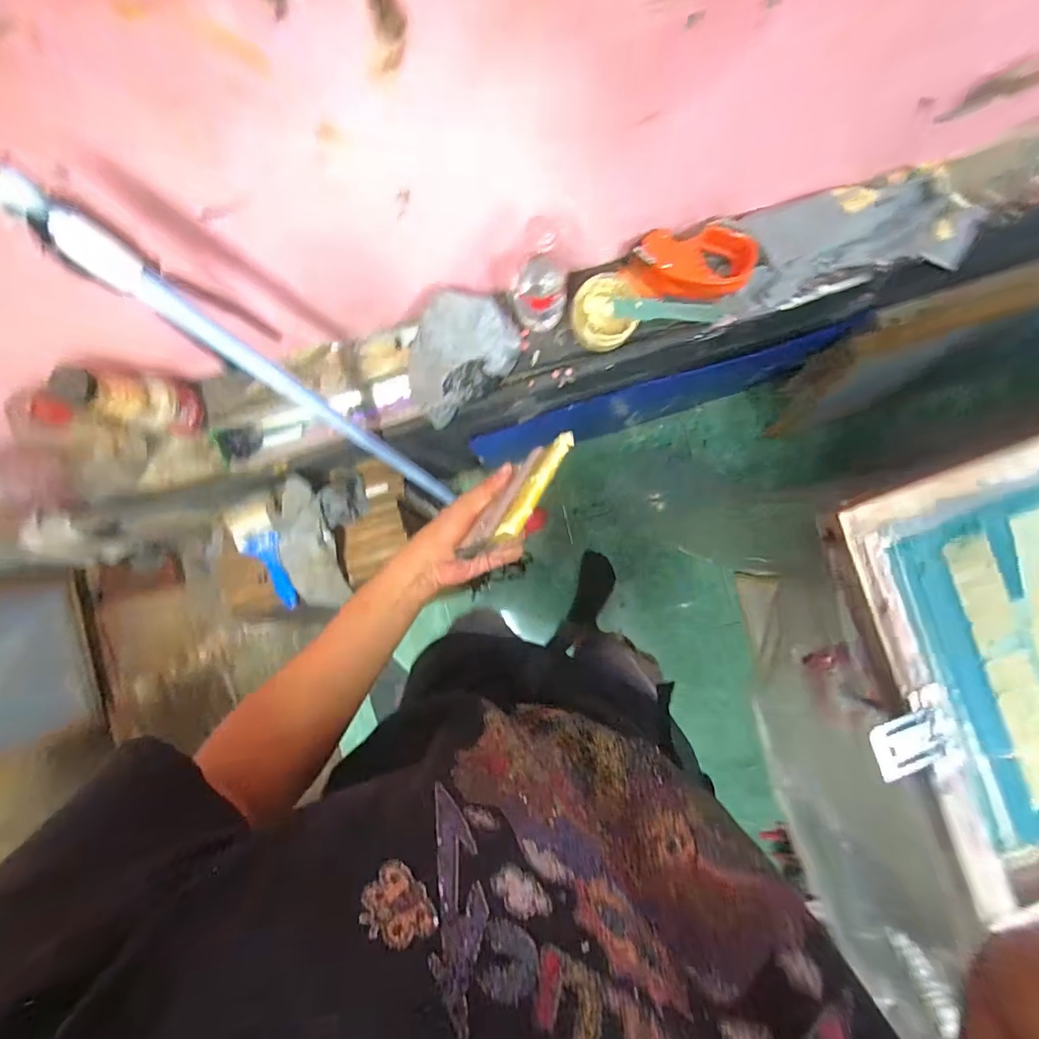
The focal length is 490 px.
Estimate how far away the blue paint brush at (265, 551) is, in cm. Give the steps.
Opposite edges: (250, 503), (290, 611)
Real size across the line of sight ~ 22.0 cm
Apparent size = sqrt((290 - 250)**2 + (611 - 503)**2) = 115 px
Distance = focal length * real size / apparent size = 490 * 22.0 / 115 = 93.7 cm
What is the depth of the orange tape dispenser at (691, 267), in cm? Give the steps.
Opposite edges: (625, 263), (758, 263)
Real size across the line of sight ~ 18.4 cm
Apparent size = 758 - 625 = 133 px
Distance = focal length * real size / apparent size = 490 * 18.4 / 133 = 67.8 cm
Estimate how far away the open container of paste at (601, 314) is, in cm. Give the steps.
Opposite edges: (604, 272), (604, 352)
Real size across the line of sight ~ 11.4 cm
Apparent size = 352 - 272 = 80 px
Distance = focal length * real size / apparent size = 490 * 11.4 / 80 = 69.8 cm
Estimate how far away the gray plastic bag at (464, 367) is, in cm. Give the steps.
Opposite edges: (411, 397), (511, 316)
Real size across the line of sight ~ 17.7 cm
Apparent size = sqrt((511 - 411)**2 + (397 - 316)**2) = 129 px
Distance = focal length * real size / apparent size = 490 * 17.7 / 129 = 67.2 cm
